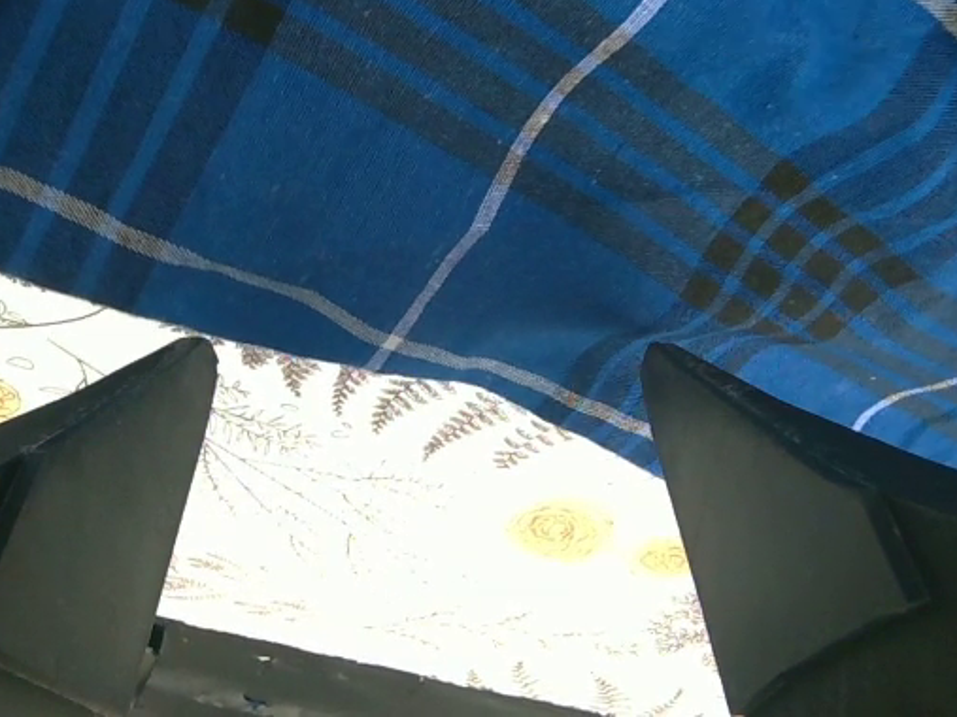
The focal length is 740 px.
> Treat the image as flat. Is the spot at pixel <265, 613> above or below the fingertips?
In the image, the spot at pixel <265, 613> is below the fingertips.
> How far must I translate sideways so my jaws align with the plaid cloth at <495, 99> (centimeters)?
1 cm right, more or less.
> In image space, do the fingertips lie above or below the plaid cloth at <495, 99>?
In the picture, the fingertips are below the plaid cloth at <495, 99>.
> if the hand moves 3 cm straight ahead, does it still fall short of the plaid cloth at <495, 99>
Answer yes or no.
No
